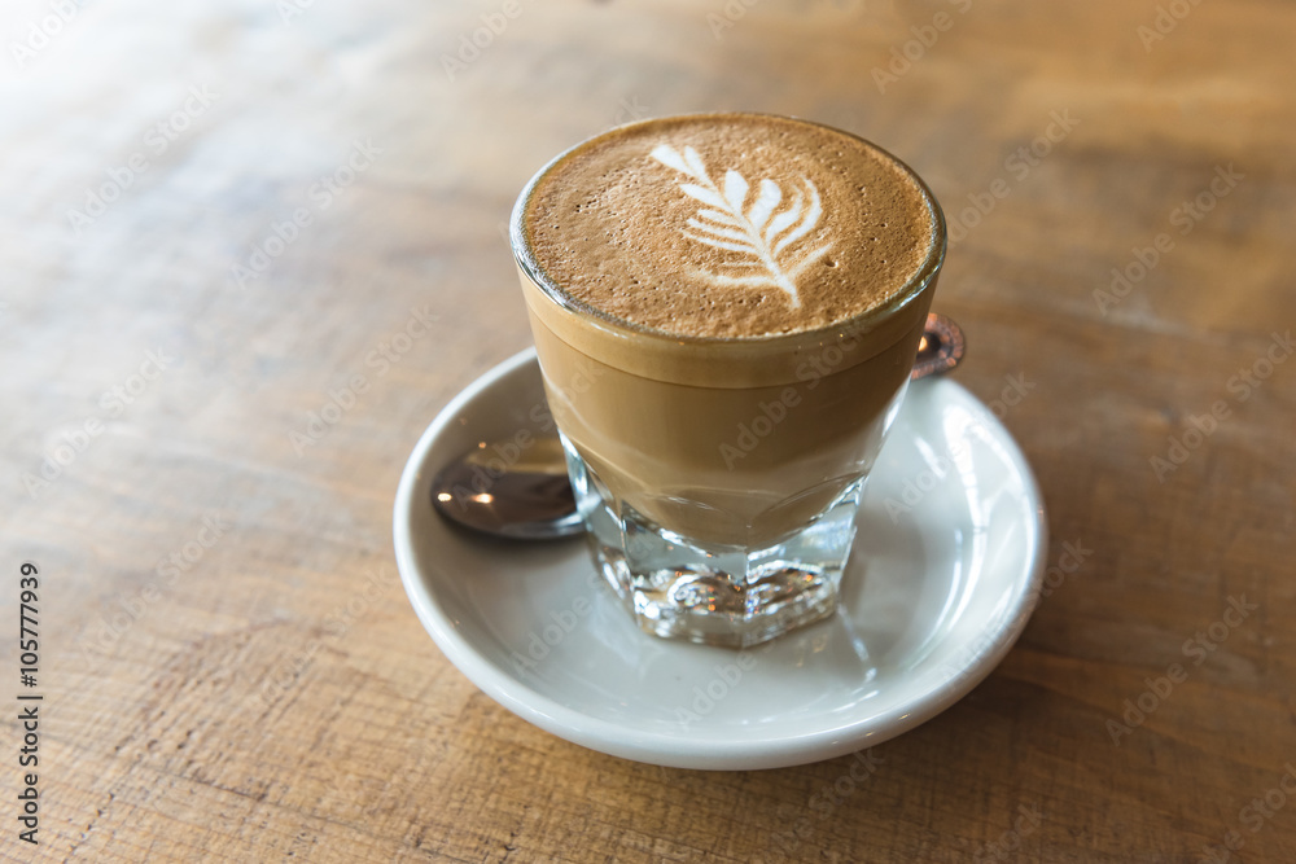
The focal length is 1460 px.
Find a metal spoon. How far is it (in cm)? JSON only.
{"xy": [544, 468], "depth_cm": 33.0}
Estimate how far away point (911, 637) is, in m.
0.294
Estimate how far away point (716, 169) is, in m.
0.289
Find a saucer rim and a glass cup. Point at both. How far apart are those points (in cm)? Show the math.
Saucer rim: pixel (699, 746), depth ≈ 25.1 cm
Glass cup: pixel (721, 448), depth ≈ 26.6 cm
Difference in the image plane ≈ 5.1 cm
Depth difference = 26.6 − 25.1 = 1.5 cm
Total distance = √(difference in the image plane² + depth difference²) = √(5.1² + 1.5²) = 5.3 cm
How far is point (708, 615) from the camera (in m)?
0.309
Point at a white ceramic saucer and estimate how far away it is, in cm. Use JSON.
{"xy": [778, 688], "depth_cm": 28.7}
